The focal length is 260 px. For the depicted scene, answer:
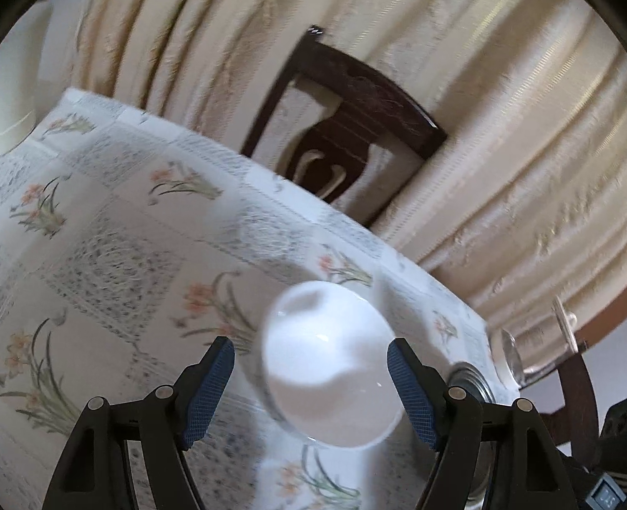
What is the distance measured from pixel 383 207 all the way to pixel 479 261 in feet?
1.297

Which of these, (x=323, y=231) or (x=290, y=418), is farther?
(x=323, y=231)

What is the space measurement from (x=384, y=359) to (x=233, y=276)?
0.450 ft

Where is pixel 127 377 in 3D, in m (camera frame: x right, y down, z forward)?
(-0.114, 0.072, 0.112)

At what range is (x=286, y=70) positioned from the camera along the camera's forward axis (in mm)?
437

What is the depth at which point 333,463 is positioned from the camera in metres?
0.145

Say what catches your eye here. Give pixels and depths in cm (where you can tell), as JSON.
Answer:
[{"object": "dark chair", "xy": [351, 127], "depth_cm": 50.1}, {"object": "curtain", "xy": [517, 135]}, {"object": "desk", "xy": [100, 248], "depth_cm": 14.7}, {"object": "white bowl", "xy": [330, 365], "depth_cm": 18.4}]

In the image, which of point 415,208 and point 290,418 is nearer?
point 290,418

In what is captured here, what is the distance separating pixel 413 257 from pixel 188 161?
50.6cm

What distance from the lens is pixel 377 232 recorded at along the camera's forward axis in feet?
1.827

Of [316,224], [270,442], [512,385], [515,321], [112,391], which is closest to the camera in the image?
[112,391]

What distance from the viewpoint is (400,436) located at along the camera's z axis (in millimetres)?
189

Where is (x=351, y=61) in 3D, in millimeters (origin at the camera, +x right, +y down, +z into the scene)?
(78, -396, 413)

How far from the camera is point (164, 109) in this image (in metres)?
0.473

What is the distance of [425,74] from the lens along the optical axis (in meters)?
0.415

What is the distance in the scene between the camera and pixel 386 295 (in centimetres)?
30.9

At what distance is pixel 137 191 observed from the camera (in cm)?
19.7

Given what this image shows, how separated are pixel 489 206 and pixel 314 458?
0.630m
